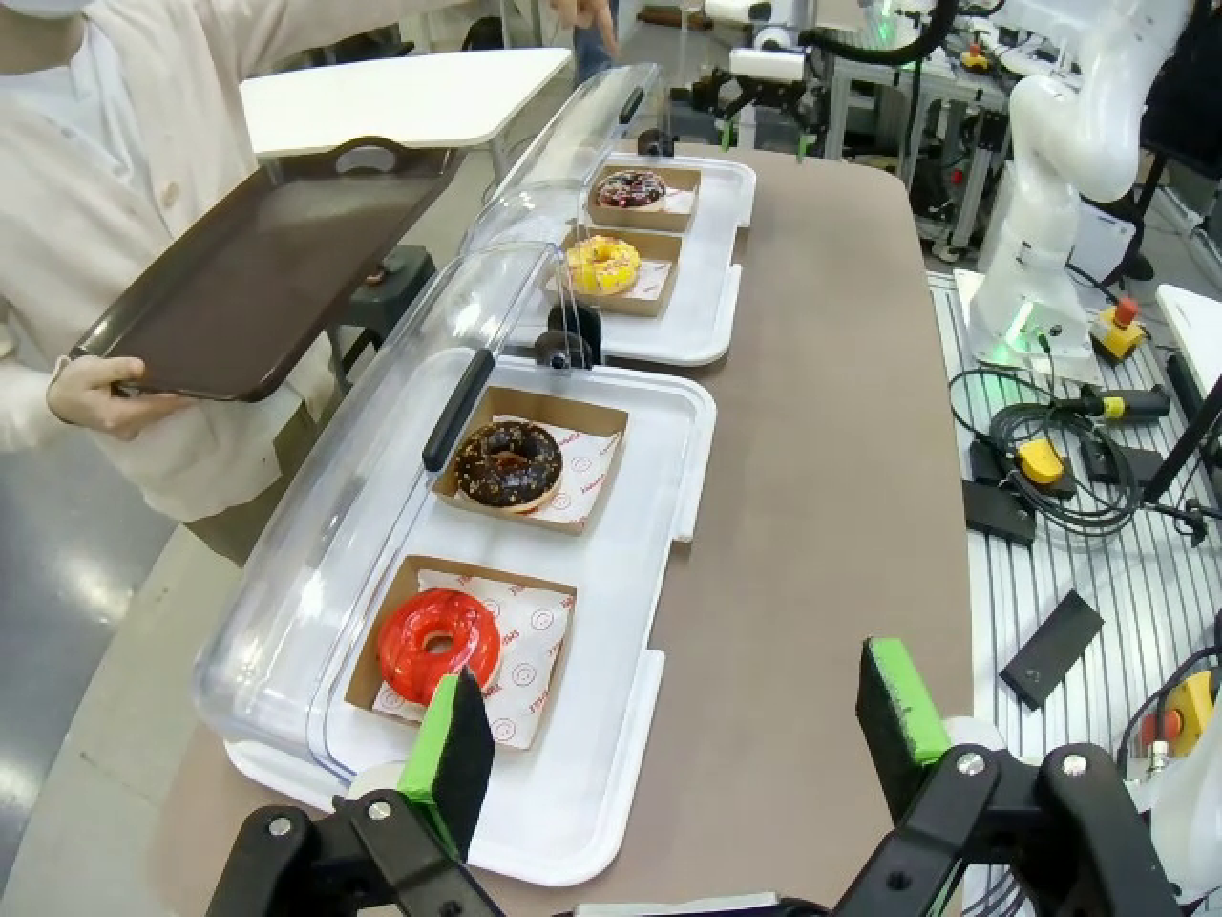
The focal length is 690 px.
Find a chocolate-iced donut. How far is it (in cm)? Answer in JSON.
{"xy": [506, 463], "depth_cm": 56.8}
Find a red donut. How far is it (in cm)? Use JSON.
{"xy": [440, 616], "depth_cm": 47.4}
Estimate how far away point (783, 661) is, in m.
0.49
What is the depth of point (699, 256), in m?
0.80
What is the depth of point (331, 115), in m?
1.22
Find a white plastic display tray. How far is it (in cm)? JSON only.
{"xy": [558, 803], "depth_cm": 41.5}
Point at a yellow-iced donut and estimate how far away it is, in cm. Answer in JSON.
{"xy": [604, 266], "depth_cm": 74.9}
